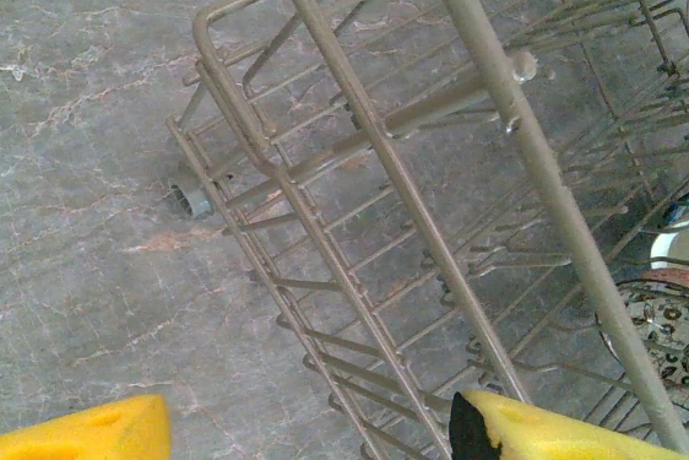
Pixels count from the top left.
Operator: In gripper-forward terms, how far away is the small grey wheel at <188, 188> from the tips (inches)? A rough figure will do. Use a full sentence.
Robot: The small grey wheel at <188, 188> lies ahead of the gripper tips, along the gripper axis, by 7 inches.
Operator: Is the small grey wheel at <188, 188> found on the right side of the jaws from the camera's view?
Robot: no
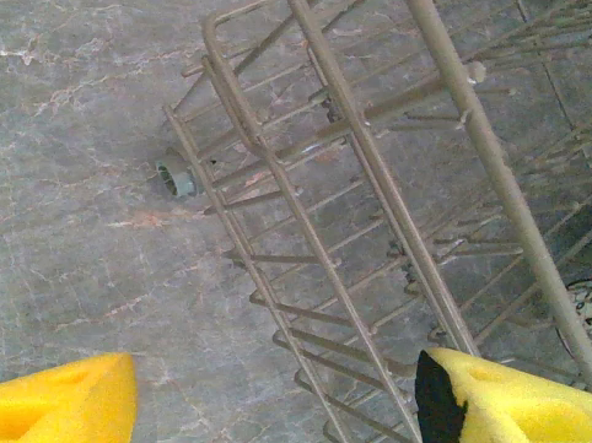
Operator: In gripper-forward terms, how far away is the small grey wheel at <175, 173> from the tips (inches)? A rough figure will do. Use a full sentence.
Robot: The small grey wheel at <175, 173> lies ahead of the gripper tips, along the gripper axis, by 8 inches.
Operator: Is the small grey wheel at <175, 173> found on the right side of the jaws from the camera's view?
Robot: no
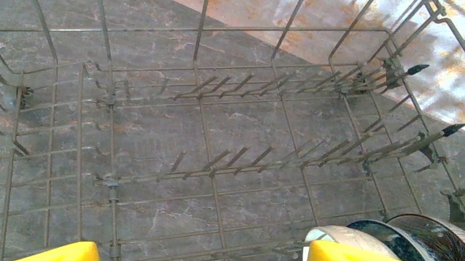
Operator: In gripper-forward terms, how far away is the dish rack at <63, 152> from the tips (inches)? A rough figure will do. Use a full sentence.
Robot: The dish rack at <63, 152> lies ahead of the gripper tips, along the gripper axis, by 11 inches.
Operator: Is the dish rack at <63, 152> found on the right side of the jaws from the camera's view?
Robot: no
